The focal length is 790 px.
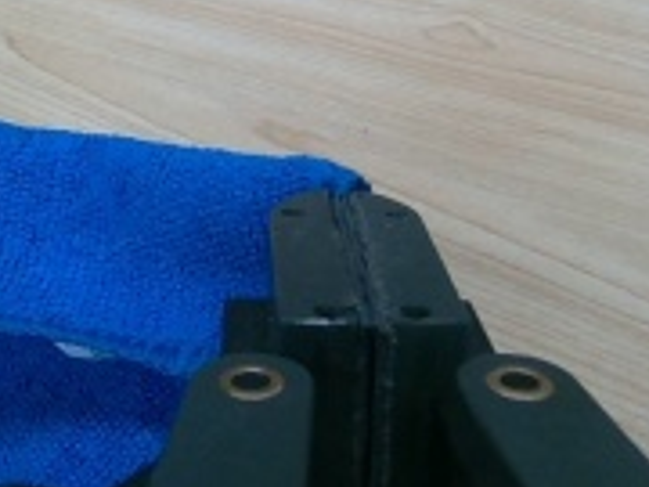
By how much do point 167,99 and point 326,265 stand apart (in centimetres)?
14.8

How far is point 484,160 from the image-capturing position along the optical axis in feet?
0.692

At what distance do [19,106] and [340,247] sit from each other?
161 millimetres

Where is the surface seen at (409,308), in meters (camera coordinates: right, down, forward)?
(0.009, 0.007, 0.082)

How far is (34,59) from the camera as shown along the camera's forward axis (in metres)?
0.233

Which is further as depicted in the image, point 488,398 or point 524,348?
point 524,348

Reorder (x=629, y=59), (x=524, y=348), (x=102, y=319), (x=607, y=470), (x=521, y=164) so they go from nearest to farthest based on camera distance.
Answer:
(x=607, y=470) < (x=102, y=319) < (x=524, y=348) < (x=521, y=164) < (x=629, y=59)

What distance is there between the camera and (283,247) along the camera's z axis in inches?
3.70

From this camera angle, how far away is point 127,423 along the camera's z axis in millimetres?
158

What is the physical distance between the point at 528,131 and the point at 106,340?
13.6 cm

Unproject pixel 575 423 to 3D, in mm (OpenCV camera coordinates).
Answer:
(20, 15, 66)

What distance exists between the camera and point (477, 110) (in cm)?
22.1

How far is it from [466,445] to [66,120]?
181 mm

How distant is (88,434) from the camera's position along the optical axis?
0.158 m

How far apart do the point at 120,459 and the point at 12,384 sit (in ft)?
0.098

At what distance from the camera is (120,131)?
0.710ft

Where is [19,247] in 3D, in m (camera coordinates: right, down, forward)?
(-0.054, 0.001, 0.136)

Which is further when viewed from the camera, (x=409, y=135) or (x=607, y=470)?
(x=409, y=135)

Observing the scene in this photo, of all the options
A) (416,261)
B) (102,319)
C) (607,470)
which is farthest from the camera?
(102,319)

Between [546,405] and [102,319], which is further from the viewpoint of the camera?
[102,319]

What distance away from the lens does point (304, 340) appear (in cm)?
7.9

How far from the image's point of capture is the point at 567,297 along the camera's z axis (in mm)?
187

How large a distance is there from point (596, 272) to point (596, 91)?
0.061 metres
